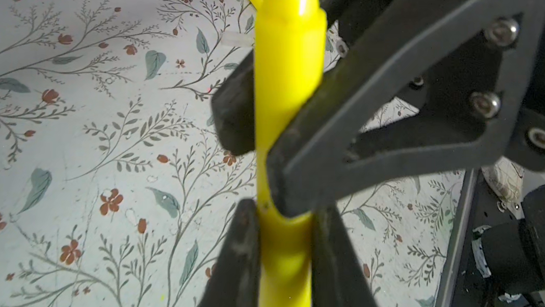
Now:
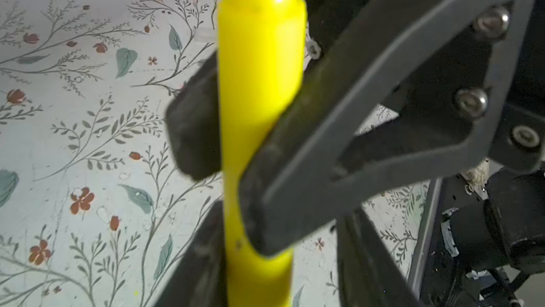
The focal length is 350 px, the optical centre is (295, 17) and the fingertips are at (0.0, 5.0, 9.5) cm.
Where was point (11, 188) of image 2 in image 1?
[45, 186]
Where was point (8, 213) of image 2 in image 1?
[41, 211]
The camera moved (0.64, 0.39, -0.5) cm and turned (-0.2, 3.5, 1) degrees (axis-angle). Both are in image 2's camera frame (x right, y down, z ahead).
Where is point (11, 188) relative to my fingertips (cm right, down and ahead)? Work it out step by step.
In image 1: (45, 186)
Lens distortion: small
With the camera's turn undone = (45, 186) rotated by (0.2, -3.5, -1) degrees = (15, 197)
Shift in y = 197 - 188 = 9 px, too small to triangulate
Depth ≈ 23.9 cm
Right of the camera ≈ -19.3 cm
Down from the camera ≈ 11.0 cm
Offset = (right, down, depth) - fingertips = (-19.3, 11.0, 23.9) - (0.0, 5.0, 9.5) = (-19.3, 6.0, 14.4) cm
Between the fingers? no
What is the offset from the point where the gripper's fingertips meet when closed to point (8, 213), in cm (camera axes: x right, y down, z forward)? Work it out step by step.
In image 1: (41, 211)
Lens distortion: small
With the camera's turn undone = (41, 211) rotated by (0.2, -3.5, -1) degrees = (11, 223)
Shift in y = 223 - 213 = 10 px
Pixels from centre = 223 - 17 = 206 px
Depth = (focal length * move down - pixels from centre * move ahead) / shift = (350 * 0.39 - 206 * (-0.5)) / 10 = (136.5 - (-103)) / 10 = 239.5 / 10 = 23.9 cm
Right of the camera ≈ -19.6 cm
Down from the camera ≈ 12.6 cm
Offset = (right, down, depth) - fingertips = (-19.6, 12.6, 23.9) - (0.0, 5.0, 9.5) = (-19.6, 7.6, 14.4) cm
Between the fingers? no
